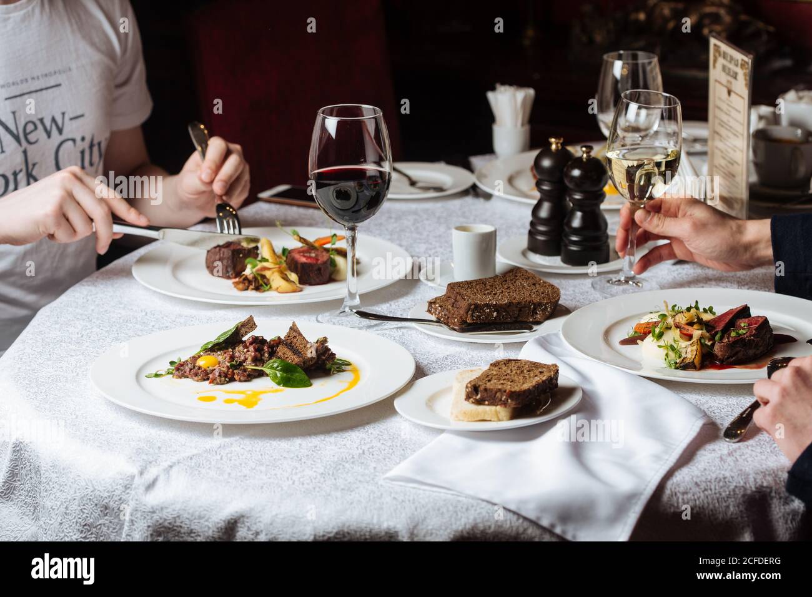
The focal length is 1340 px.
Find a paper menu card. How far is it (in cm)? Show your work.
Pixel: (729, 125)
Endpoints: (727, 42), (731, 215)
Size in pixels = √((731 − 727)² + (215 − 42)²) = 173 px
Physical size ≈ 21.1 cm
Depth = focal length × physical size ÷ size in pixels = 1340 × 21.1 ÷ 173 = 163.4 cm
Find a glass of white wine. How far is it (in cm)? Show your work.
Pixel: (641, 167)
Endpoints: (621, 294), (652, 91)
Size in pixels = √((652 − 621)² + (294 − 91)²) = 205 px
Physical size ≈ 21.6 cm
Depth = focal length × physical size ÷ size in pixels = 1340 × 21.6 ÷ 205 = 141.2 cm
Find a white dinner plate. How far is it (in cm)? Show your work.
Pixel: (248, 397)
Endpoints: (90, 378), (411, 373)
Size in pixels = √((411 − 90)² + (378 − 373)²) = 321 px
Physical size ≈ 28.6 cm
Depth = focal length × physical size ÷ size in pixels = 1340 × 28.6 ÷ 321 = 119.4 cm
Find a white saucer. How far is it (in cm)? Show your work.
Pixel: (438, 404)
Endpoints: (395, 404), (576, 404)
Size in pixels = 576 − 395 = 181 px
Physical size ≈ 15.7 cm
Depth = focal length × physical size ÷ size in pixels = 1340 × 15.7 ÷ 181 = 116.2 cm
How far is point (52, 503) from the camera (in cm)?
114.4
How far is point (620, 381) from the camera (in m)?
1.181
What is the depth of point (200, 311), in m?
1.406
